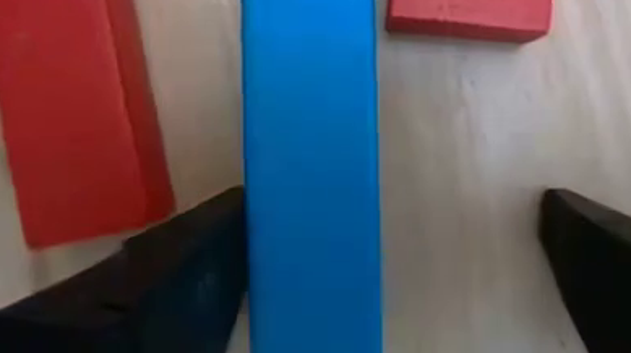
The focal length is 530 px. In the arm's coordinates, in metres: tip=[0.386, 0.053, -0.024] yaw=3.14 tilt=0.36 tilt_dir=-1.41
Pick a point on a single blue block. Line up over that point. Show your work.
Single blue block: pixel (307, 153)
Going straight down, the gripper lands at: (407, 205)
Offset right in the picture: about -0.016 m
Offset up in the picture: about 0.014 m
Picture right, in the arm's axes = (cos(yaw), sin(yaw)) = (cos(3.14), sin(3.14)) = (-1.000, 0.002)
Picture up, in the arm's axes = (-sin(yaw), cos(yaw)) = (-0.002, -1.000)
Move = offset right * picture right + offset up * picture up = -0.016 * (-1.000, 0.002) + 0.014 * (-0.002, -1.000) = (0.016, -0.014) m
New position = tip + move = (0.386, 0.053) + (0.016, -0.014) = (0.402, 0.039) m
Length of the move = sqrt(0.016^2 + (-0.014)^2) = 0.021 m
Lined up before the move (within 0.02 m)? 0.021 >= 0.02, so no
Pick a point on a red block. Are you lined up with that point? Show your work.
Red block: pixel (60, 122)
Going straight down, the gripper lands at: (407, 205)
Offset right in the picture: about -0.058 m
Offset up in the picture: about 0.018 m
Picture right, in the arm's axes = (cos(yaw), sin(yaw)) = (cos(3.14), sin(3.14)) = (-1.000, 0.002)
Picture up, in the arm's axes = (-sin(yaw), cos(yaw)) = (-0.002, -1.000)
Move = offset right * picture right + offset up * picture up = -0.058 * (-1.000, 0.002) + 0.018 * (-0.002, -1.000) = (0.058, -0.018) m
New position = tip + move = (0.386, 0.053) + (0.058, -0.018) = (0.444, 0.035) m
Length of the move = sqrt(0.058^2 + (-0.018)^2) = 0.061 m
Lined up (within 0.02 m)? 0.061 >= 0.02, so no
